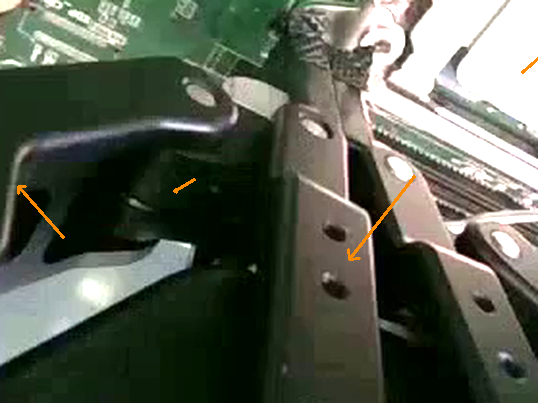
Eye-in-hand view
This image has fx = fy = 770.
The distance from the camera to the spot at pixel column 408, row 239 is 11 cm.
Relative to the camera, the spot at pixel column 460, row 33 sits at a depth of 18 cm.
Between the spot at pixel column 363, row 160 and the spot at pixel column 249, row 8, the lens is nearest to the spot at pixel column 363, row 160.
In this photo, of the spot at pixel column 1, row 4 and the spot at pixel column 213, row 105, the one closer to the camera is the spot at pixel column 213, row 105.
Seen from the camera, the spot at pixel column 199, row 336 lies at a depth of 8 cm.
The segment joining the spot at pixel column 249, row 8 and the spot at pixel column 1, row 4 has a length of 6 cm.
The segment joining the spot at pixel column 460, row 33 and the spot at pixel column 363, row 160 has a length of 7 cm.
